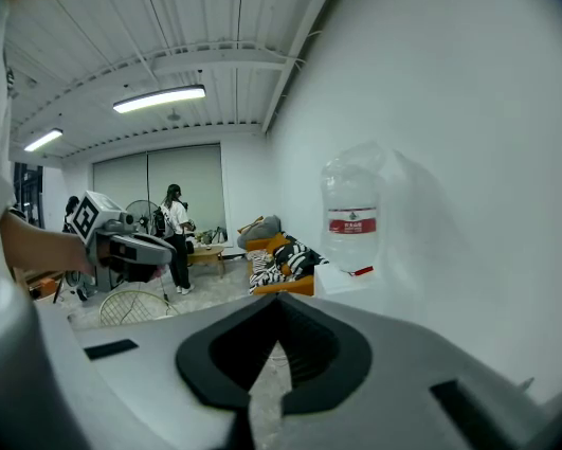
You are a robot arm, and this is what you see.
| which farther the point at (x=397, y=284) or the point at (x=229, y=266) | The point at (x=229, y=266). |
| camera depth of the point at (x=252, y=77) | 5.6 ft. |
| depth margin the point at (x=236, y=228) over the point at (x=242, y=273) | 2.3 ft. |
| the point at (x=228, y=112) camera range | 8.7 ft. |
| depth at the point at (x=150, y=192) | 10.4 ft. |
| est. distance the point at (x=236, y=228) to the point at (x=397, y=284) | 10.6 ft. |
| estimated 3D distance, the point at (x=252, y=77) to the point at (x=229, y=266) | 10.9 ft. |
